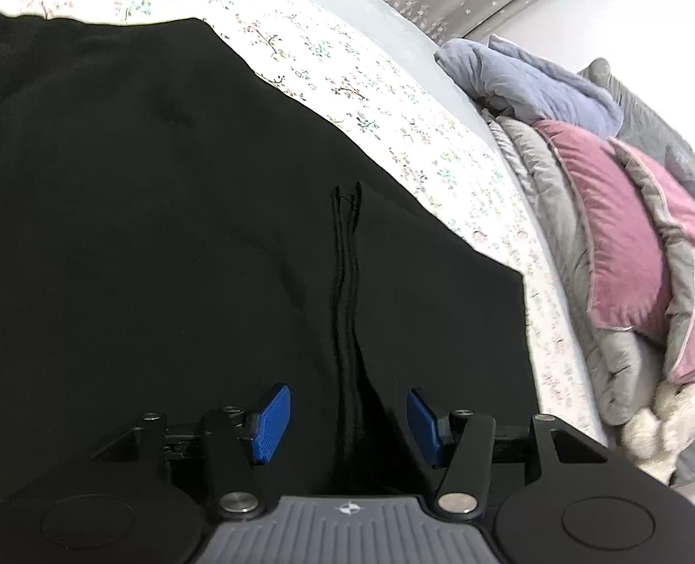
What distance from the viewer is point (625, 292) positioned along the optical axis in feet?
1.556

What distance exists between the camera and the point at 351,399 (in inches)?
6.54

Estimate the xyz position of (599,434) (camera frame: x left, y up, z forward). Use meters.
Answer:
(-0.391, -0.229, 0.437)

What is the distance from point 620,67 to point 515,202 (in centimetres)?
175.7

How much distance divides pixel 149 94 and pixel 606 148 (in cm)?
94.1

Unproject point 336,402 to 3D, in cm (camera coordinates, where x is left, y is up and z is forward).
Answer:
(0.5, -5.4, 16.1)

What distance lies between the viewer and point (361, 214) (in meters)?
0.232

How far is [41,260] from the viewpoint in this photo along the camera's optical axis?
3.65 inches

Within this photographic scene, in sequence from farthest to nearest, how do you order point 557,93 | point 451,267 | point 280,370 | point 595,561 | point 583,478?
point 557,93, point 451,267, point 280,370, point 583,478, point 595,561

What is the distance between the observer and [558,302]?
53.1cm

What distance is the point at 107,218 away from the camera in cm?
11.7

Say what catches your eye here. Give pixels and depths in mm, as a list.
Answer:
- blue-grey blanket (524, 89): 841 mm
- floral bed sheet (360, 94): 370 mm

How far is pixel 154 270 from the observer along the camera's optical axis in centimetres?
12.6

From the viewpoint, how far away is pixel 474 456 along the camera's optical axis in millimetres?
73

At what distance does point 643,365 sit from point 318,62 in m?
0.639

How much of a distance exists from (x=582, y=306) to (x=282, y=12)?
65.4 centimetres

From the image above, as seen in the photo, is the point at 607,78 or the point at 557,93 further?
the point at 607,78

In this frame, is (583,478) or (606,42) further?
(606,42)
